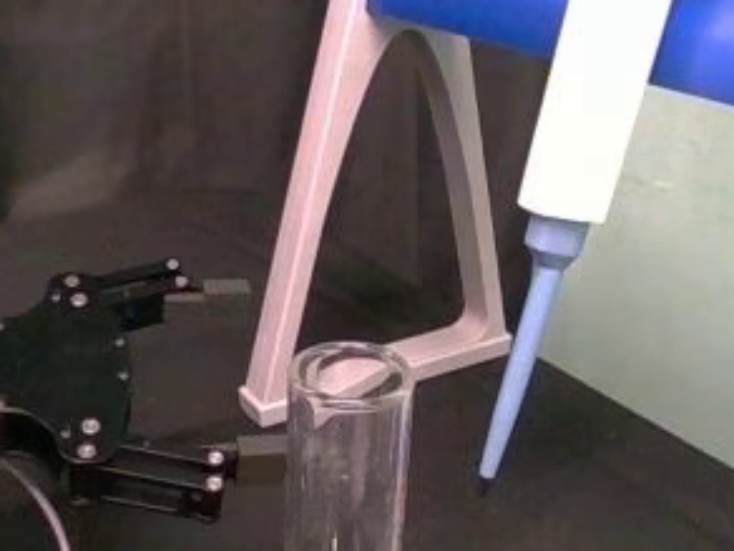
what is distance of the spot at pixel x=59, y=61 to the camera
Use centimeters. 73.0 cm.
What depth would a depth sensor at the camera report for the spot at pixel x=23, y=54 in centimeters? 71.2 cm.
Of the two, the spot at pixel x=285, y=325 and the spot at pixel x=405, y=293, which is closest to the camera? The spot at pixel x=285, y=325.
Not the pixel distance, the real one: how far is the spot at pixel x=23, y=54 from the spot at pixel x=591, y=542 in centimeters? 52.3 cm.
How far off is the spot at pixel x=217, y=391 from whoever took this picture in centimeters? 53.8 cm.
